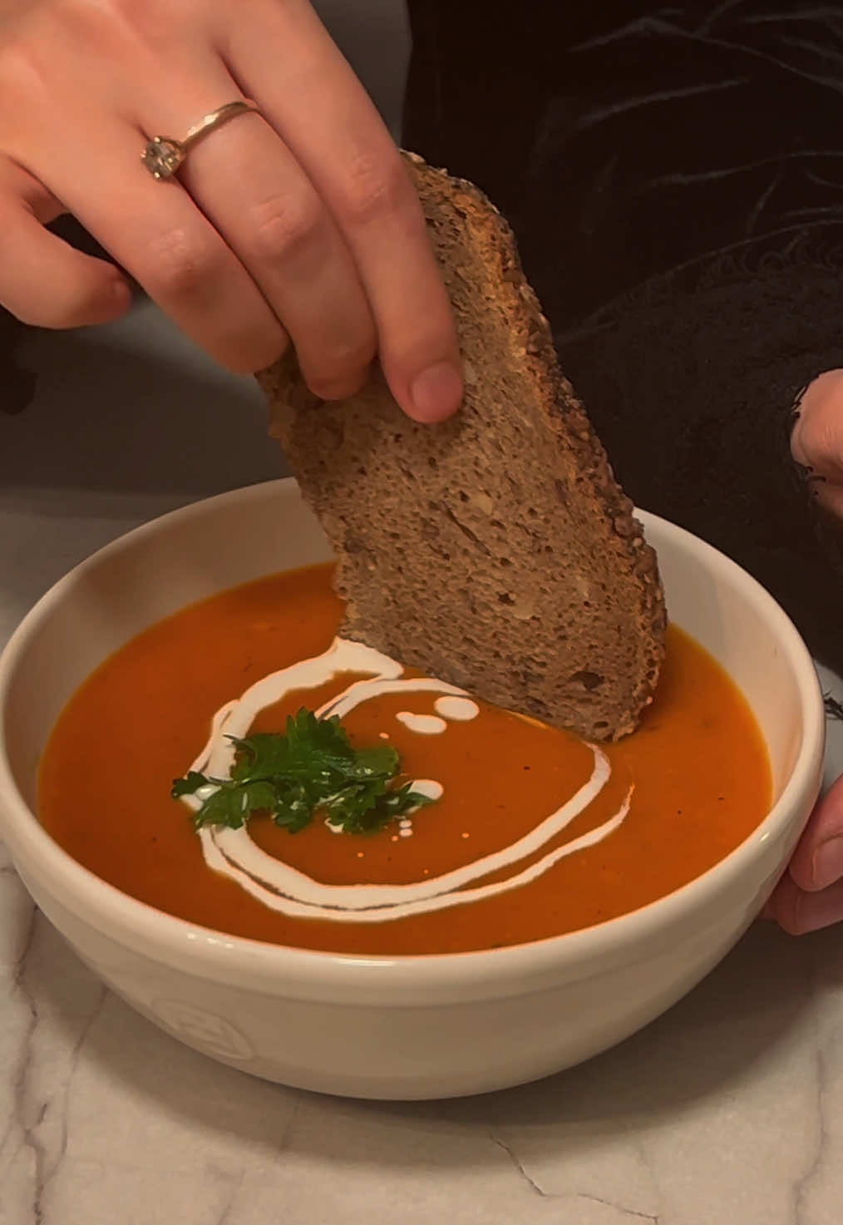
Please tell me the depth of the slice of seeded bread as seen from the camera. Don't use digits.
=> forty-two centimetres
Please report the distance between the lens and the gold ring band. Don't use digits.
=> thirty-eight centimetres
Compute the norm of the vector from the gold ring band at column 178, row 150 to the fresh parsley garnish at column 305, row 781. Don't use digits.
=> twelve centimetres
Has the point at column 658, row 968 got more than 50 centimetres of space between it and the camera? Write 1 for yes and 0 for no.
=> 0
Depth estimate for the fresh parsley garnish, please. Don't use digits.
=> forty centimetres
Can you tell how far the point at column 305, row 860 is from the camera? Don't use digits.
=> thirty-nine centimetres
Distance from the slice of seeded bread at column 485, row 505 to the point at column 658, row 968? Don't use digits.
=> eleven centimetres
